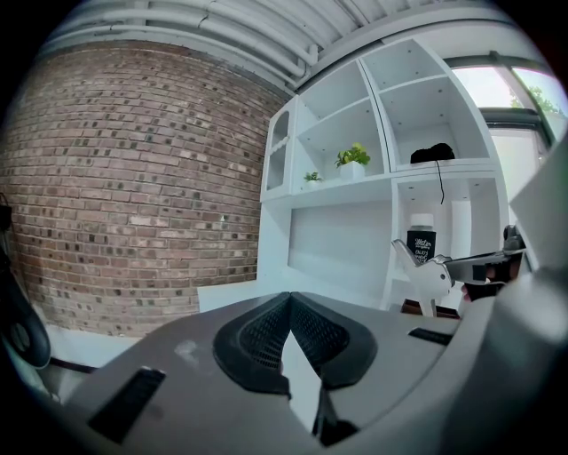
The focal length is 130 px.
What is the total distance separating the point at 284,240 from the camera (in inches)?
36.14

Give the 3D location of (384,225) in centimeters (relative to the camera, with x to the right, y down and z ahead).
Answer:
(42.9, -0.8, 51.1)

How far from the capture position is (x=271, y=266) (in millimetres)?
857

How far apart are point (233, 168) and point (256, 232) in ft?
1.507

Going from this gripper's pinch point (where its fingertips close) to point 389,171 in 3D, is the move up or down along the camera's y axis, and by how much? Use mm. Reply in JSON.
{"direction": "up", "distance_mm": 202}

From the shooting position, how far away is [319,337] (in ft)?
0.228

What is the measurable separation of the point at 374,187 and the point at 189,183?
34.78 inches

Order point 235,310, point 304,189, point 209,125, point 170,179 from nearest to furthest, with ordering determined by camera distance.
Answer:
point 235,310
point 304,189
point 170,179
point 209,125

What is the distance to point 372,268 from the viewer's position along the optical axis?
541 mm

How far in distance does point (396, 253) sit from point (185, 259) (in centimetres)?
93.1

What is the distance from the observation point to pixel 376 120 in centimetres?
30.3

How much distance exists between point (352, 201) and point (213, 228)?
0.777 m

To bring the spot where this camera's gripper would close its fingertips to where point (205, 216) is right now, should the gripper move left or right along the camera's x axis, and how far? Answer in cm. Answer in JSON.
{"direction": "left", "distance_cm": 48.3}

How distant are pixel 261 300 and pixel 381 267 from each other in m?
0.618

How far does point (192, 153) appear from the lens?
0.633 metres

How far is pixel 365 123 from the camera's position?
422 mm

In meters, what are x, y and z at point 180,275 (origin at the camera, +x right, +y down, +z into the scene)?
(-0.607, 0.280, 0.628)

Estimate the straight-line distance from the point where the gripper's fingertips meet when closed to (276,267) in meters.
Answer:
0.807

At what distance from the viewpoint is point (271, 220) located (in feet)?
2.768

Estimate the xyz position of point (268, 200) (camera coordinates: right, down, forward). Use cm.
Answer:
(-10.2, -15.1, 74.6)

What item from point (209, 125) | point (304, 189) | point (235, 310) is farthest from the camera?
point (209, 125)

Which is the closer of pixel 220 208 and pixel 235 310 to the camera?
pixel 235 310

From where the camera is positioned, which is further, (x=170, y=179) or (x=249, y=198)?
(x=249, y=198)

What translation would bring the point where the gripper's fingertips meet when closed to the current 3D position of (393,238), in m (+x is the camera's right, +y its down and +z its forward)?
(0.255, -0.025, 0.168)

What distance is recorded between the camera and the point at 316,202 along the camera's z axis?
682 millimetres

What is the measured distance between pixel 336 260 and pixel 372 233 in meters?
0.241

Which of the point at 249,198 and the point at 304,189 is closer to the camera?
the point at 304,189
